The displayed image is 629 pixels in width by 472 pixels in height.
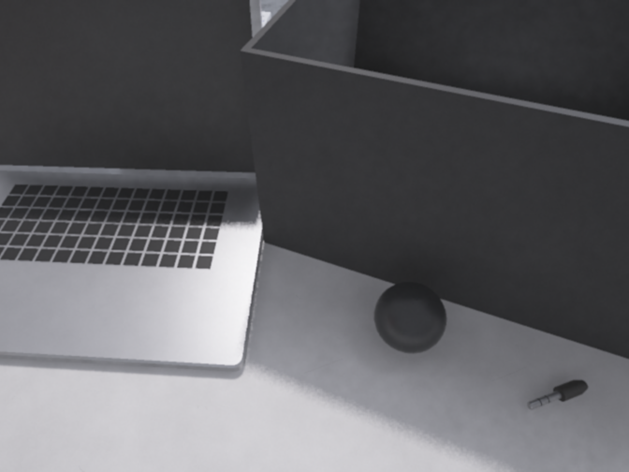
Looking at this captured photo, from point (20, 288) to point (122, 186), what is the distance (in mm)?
158

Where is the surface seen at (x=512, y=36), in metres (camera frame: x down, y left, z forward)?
(-0.231, -0.228, 0.510)

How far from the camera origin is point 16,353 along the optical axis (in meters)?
0.38

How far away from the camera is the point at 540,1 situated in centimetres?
47.6

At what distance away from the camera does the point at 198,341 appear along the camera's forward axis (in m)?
0.39

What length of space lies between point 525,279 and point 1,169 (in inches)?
23.74

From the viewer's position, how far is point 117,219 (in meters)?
0.47

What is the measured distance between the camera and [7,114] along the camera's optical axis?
0.47 m

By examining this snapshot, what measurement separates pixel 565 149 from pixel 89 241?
0.44 meters

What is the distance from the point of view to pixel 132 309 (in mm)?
405

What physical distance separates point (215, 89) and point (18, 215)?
0.27 metres

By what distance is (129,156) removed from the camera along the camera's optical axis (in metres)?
0.50

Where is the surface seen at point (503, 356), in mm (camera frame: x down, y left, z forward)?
(108, -169, 397)

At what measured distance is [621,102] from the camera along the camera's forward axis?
523 mm

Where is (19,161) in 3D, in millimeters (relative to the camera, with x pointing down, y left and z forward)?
(-92, 365, 514)

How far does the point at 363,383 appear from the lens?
1.239 feet

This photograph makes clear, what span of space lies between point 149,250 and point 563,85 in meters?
0.52
